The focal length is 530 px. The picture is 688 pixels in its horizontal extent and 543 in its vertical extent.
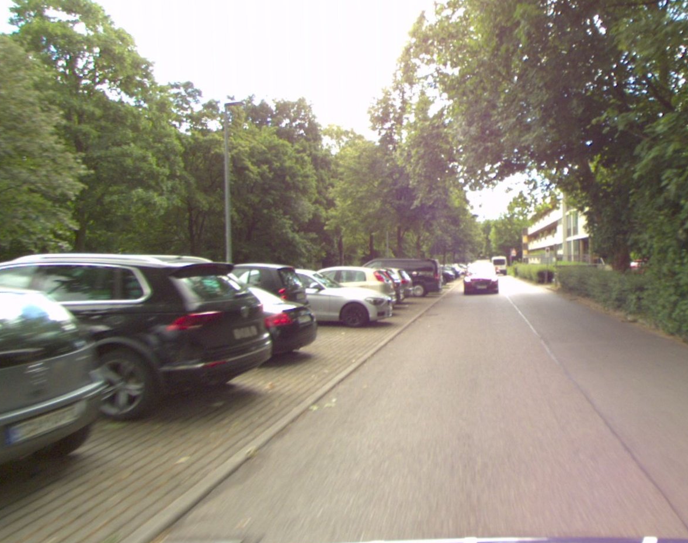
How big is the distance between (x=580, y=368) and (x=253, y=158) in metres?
30.5

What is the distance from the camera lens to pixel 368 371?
28.8 feet

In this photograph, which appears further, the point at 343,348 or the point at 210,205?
the point at 210,205

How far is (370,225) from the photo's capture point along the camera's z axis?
29589 mm

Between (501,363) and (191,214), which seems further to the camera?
(191,214)

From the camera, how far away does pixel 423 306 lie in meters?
20.7

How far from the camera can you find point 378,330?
13706 millimetres

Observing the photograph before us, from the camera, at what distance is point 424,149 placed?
1970 centimetres

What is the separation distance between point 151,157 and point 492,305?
18227 mm

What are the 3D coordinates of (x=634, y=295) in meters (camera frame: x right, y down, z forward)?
(7.05, 0.59, 11.65)

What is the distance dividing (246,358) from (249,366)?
0.22 m

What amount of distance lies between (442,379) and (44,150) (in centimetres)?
1371

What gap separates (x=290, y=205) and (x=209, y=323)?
102 ft

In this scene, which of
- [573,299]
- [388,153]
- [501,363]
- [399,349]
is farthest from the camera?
[388,153]

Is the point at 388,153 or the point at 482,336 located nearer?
the point at 482,336

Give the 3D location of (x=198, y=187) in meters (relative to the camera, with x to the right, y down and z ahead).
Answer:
(-7.65, -4.78, 33.01)

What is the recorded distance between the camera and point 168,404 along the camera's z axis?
5.70m

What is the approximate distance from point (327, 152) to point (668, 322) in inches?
1448

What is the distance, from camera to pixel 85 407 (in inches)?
184

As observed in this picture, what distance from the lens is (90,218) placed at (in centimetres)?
3173

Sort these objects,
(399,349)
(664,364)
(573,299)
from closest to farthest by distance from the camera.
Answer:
(664,364) < (399,349) < (573,299)

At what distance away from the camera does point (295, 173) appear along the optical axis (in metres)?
36.2

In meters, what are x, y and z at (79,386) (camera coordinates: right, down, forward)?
(-1.92, 0.88, 4.68)
